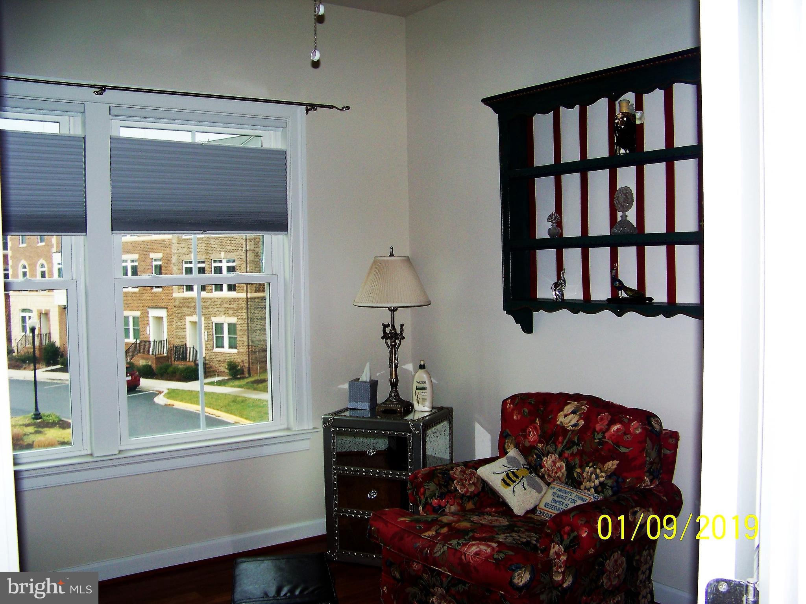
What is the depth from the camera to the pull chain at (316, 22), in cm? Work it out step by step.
Edges: (320, 0), (315, 68)
True span across the line of sight ≈ 17.1 cm
Apparent span = √((320 − 315)² + (68 − 0)²) = 68 px
Focal length ≈ 840 px
Distance from the camera = focal length × true span ÷ apparent span = 840 × 17.1 ÷ 68 = 211.2 cm
